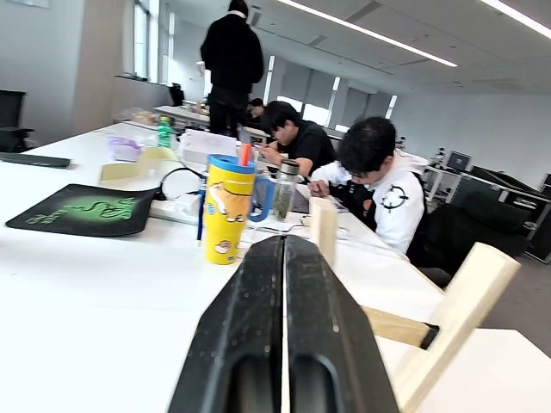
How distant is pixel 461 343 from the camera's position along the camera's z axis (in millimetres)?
201

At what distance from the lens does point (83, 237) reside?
496 millimetres

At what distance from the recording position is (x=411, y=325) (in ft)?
0.67

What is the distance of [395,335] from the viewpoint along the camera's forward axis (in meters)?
0.20

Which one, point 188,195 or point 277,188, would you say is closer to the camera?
point 188,195

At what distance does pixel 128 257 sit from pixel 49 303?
0.454ft

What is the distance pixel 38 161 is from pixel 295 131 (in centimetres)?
119.2

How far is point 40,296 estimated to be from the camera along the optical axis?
1.150 ft

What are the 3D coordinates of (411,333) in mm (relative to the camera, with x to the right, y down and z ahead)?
(102, 84, 205)

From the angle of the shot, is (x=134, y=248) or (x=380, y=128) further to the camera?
(x=380, y=128)

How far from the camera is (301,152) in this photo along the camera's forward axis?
145.5 cm

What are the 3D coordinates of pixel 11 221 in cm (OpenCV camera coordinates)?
(-50.5, -0.8, 48.4)

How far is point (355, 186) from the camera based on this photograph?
45.71 inches

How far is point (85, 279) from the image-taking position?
0.40 meters

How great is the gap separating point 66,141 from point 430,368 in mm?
1323

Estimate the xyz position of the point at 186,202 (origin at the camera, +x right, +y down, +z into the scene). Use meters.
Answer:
(-0.228, -0.055, 0.626)

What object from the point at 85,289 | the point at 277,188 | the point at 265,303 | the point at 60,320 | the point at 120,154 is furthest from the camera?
the point at 120,154

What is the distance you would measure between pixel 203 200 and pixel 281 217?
34.8cm

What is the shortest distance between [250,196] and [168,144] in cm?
94.2

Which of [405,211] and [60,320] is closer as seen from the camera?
[60,320]

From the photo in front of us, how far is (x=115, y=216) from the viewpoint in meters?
0.59

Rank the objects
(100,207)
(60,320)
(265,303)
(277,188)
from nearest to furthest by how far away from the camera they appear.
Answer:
(265,303) → (60,320) → (100,207) → (277,188)

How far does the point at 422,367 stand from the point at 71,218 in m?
0.66
